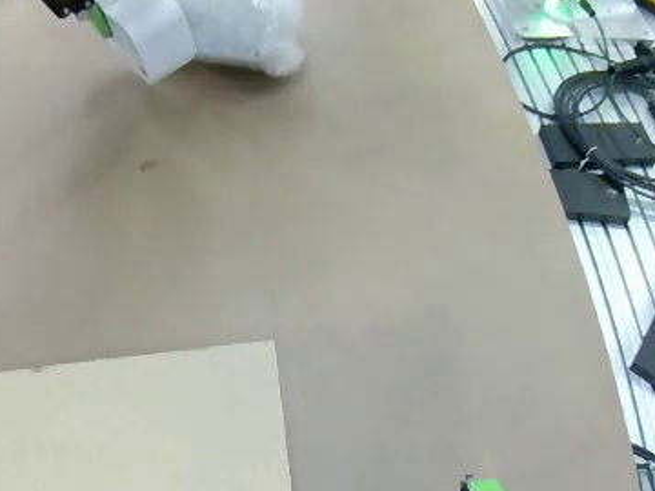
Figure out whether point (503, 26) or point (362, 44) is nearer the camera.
Point (362, 44)

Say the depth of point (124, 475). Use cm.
32.1 cm

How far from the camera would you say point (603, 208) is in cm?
72.0 cm

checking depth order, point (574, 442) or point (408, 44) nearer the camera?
Point (574, 442)

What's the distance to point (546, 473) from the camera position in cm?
43.3 cm

